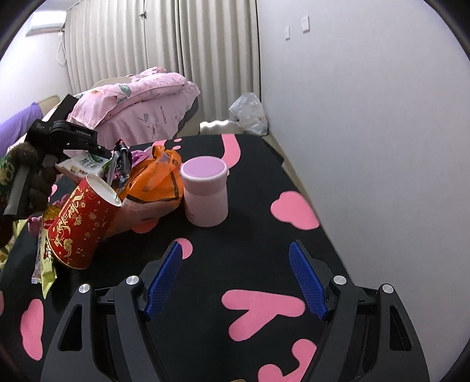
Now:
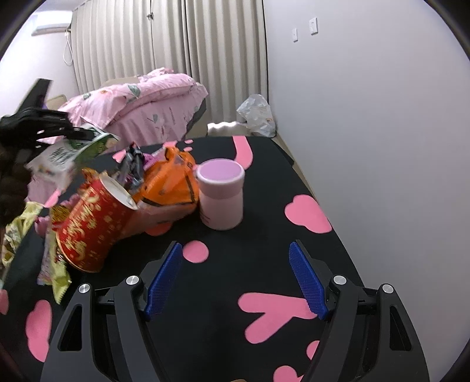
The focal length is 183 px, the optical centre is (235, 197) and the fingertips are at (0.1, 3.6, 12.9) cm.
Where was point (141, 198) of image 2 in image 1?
[125, 195]
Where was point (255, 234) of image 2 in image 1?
[239, 231]
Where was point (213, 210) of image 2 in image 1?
[197, 207]
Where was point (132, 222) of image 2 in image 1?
[117, 219]
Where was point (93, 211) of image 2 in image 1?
[79, 208]
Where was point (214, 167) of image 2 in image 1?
[198, 164]
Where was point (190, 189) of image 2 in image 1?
[174, 186]
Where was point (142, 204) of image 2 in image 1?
[126, 201]
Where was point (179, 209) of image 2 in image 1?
[163, 206]
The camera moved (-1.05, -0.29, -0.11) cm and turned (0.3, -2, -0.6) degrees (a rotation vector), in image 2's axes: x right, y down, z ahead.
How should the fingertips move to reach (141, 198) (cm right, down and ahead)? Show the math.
In image 1: (125, 195)
Lens distortion: too large to triangulate
Depth by eye ~ 16.5 cm
Right of the camera ~ -9.5 cm
Down from the camera ~ 0.1 cm
From the fingertips = (right, down, depth) - fingertips = (-9.5, 0.1, 16.5) - (0.1, 3.6, 12.9) = (-9.6, -3.5, 3.6) cm
Between the fingers? no
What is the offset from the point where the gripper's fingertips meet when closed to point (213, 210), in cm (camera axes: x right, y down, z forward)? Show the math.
In image 1: (197, 207)
Lens distortion: small
With the camera's turn undone = (197, 207) rotated by (-0.3, 2, 0.6) degrees = (204, 208)
Parallax in x = 204 - 213 = -9 px, too small to triangulate
Depth by eye ~ 19.3 cm
Right of the camera = (x - centre x) * depth / focal length = (213 - 235) * 19.3 / 183 = -2.3 cm
Down from the camera = (y - centre y) * depth / focal length = (210 - 197) * 19.3 / 183 = 1.4 cm
From the fingertips = (right, down, depth) - fingertips = (-2.3, 1.4, 19.3) - (0.1, 3.6, 12.9) = (-2.4, -2.2, 6.4) cm
Between the fingers? no
